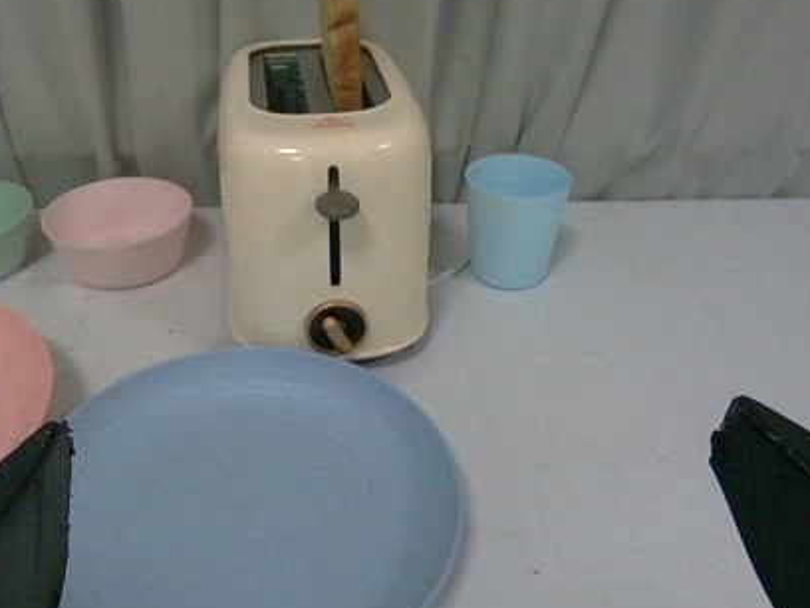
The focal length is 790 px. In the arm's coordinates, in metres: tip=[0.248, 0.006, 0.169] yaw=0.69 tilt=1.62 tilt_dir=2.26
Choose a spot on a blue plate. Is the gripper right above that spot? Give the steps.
Blue plate: at (267, 499)
Going straight down, the gripper lands: below the image
Offset right in the image ≈ -0.031 m
Offset up in the image ≈ 0.236 m
Image right, in the arm's axes = (cos(yaw), sin(yaw)) = (cos(0.69), sin(0.69)) = (0.771, 0.637)
Image up, in the arm's axes = (-sin(yaw), cos(yaw)) = (-0.637, 0.771)
Move = offset right · image right + offset up · image up = -0.031 · (0.771, 0.637) + 0.236 · (-0.637, 0.771) = (-0.174, 0.162) m
Goal = tip + move = (0.248, 0.006) + (-0.174, 0.162) = (0.074, 0.168) m
Distance to move = √((-0.174)² + 0.162²) = 0.238 m
Lined up (within 0.02 m)? 0.238 ≥ 0.02, so no
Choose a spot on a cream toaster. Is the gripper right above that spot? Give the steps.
Cream toaster: at (324, 185)
Going straight down, the gripper lands: below the image
Offset right in the image ≈ 0.005 m
Offset up in the image ≈ 0.336 m
Image right, in the arm's axes = (cos(yaw), sin(yaw)) = (cos(0.69), sin(0.69)) = (0.771, 0.637)
Image up, in the arm's axes = (-sin(yaw), cos(yaw)) = (-0.637, 0.771)
Move = offset right · image right + offset up · image up = 0.005 · (0.771, 0.637) + 0.336 · (-0.637, 0.771) = (-0.210, 0.262) m
Goal = tip + move = (0.248, 0.006) + (-0.210, 0.262) = (0.038, 0.268) m
Distance to move = √((-0.210)² + 0.262²) = 0.336 m
Lined up (within 0.02 m)? 0.336 ≥ 0.02, so no
